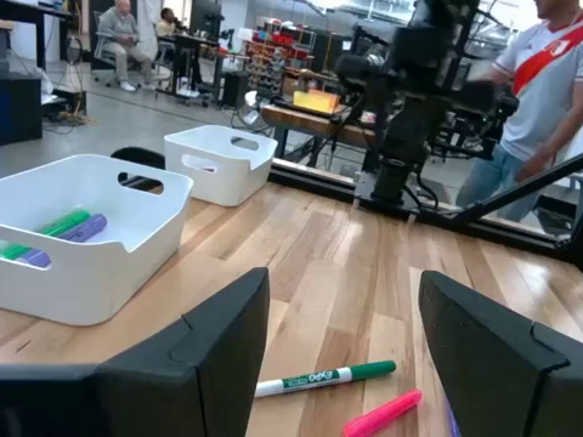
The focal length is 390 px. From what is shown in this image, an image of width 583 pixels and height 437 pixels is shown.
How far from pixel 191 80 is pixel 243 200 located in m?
4.578

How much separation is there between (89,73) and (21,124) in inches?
58.86

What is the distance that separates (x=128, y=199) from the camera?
0.482 meters

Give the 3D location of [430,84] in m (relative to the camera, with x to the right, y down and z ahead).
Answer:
(0.159, -0.153, 0.439)

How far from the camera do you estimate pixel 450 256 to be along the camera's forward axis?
60.5 cm

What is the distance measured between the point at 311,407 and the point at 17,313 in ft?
0.815

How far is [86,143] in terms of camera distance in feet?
12.813

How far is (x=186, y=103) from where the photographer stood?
16.301 ft

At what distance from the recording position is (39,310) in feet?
1.065

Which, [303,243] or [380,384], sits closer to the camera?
[380,384]

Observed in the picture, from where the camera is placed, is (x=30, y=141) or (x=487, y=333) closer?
(x=487, y=333)

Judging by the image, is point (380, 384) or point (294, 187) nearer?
point (380, 384)

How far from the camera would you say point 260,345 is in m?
0.094

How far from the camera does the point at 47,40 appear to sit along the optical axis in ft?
15.023

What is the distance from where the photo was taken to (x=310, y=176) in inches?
32.00

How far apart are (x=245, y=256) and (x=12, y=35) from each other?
17.249 ft

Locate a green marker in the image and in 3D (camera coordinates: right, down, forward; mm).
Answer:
[327, 379], at (29, 130, 314)

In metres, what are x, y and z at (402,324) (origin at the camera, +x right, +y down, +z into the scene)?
(0.120, 0.115, 0.416)
